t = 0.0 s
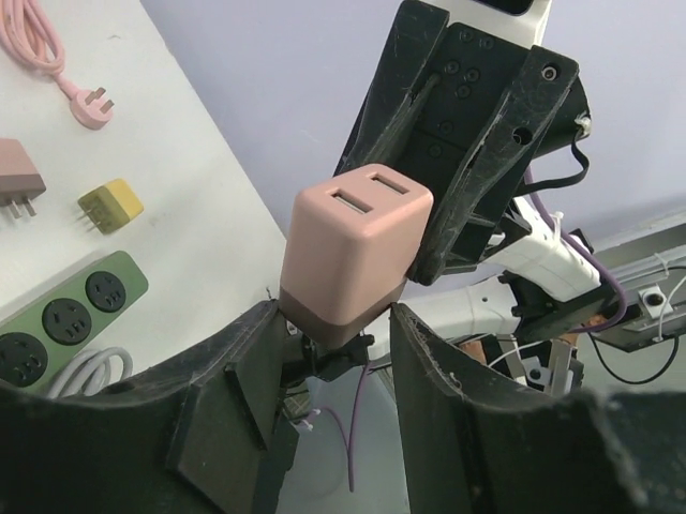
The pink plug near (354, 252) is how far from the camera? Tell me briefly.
The pink plug near (354, 252) sits about 10.4 centimetres away.

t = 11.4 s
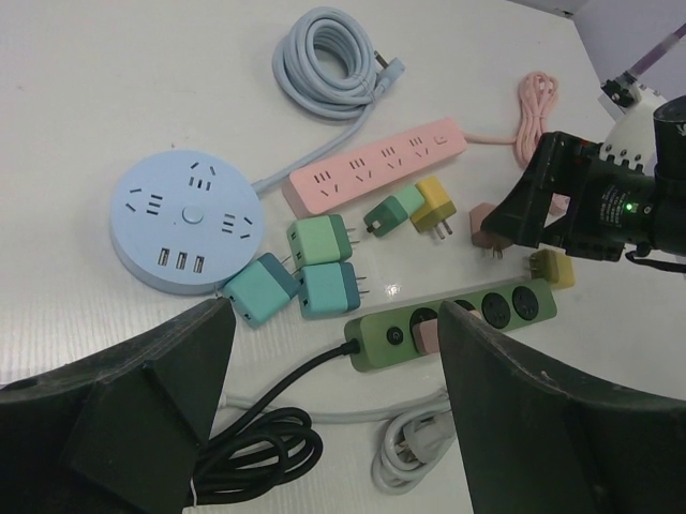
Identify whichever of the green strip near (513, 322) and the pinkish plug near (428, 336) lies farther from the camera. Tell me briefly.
the green strip

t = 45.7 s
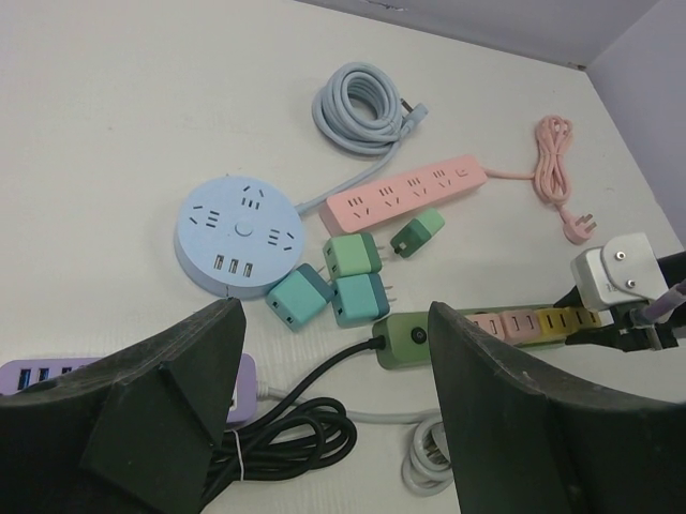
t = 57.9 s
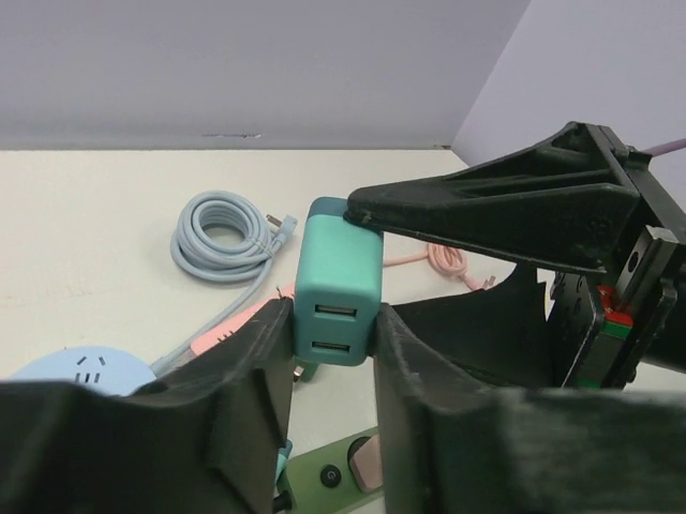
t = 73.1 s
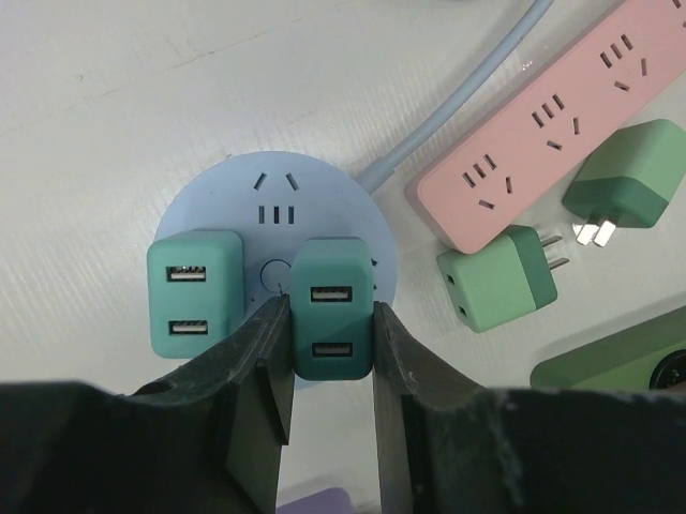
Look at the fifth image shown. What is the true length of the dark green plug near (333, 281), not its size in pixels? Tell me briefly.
Around 4.9 centimetres, longest side.

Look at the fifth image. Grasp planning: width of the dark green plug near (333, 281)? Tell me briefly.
Close to 2.4 centimetres.

